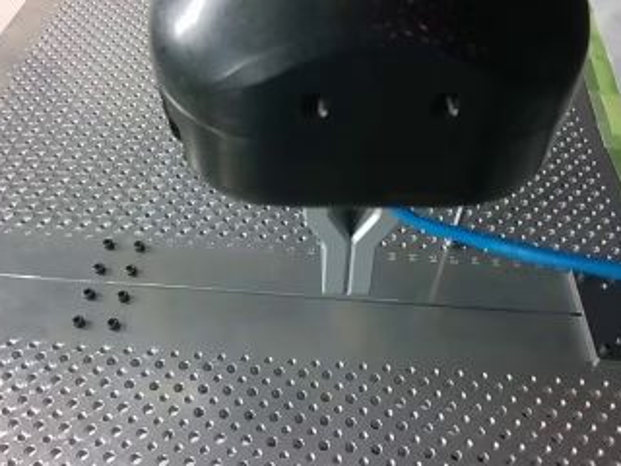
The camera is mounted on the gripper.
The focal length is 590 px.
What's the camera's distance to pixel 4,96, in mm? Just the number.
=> 730
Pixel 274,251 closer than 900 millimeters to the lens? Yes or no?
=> Yes
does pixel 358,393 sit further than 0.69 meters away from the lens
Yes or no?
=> No
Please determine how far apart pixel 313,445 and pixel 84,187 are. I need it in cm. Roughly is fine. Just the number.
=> 37
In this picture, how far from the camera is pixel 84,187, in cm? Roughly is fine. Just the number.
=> 63
